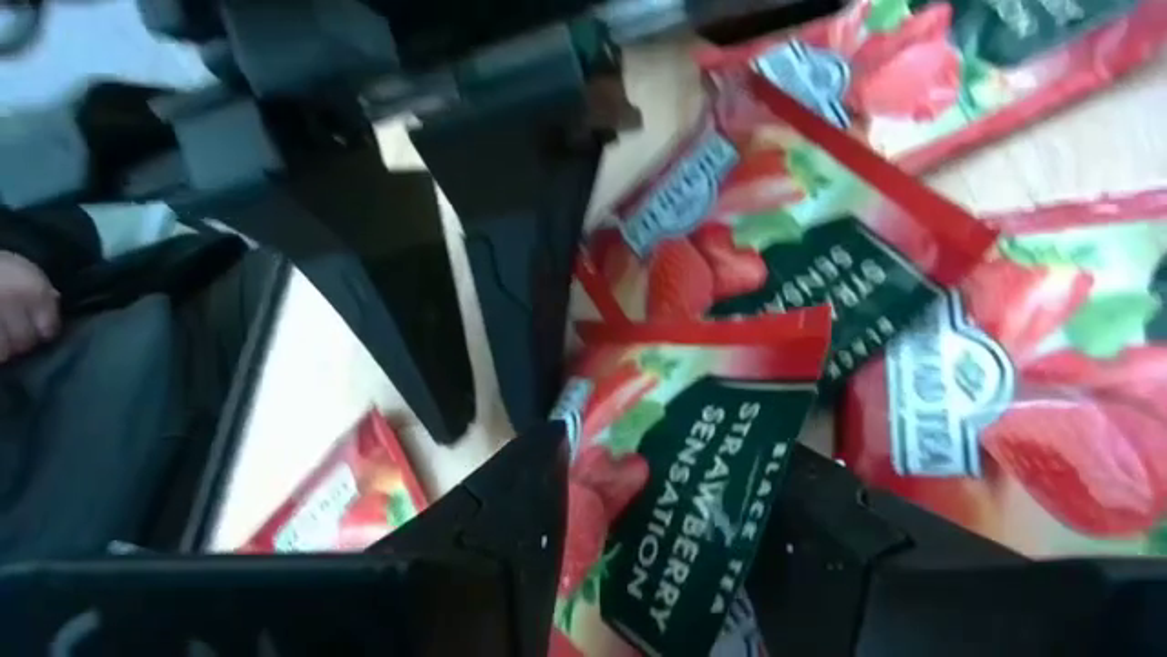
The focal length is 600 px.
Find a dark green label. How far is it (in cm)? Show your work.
Position in the image: (836, 267)
Edge pixels: (766, 248), (879, 349)
Size in the image = √((879 − 766)² + (349 − 248)²) = 152 px
Real size ≈ 3.1 cm
Distance = focal length × real size / size in the image = 600 × 3.1 / 152 = 12.2 cm
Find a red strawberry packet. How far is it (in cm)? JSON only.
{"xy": [1003, 418], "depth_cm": 9.3}
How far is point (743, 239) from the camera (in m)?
0.129
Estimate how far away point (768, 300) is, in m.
0.119
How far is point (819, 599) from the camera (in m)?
0.071
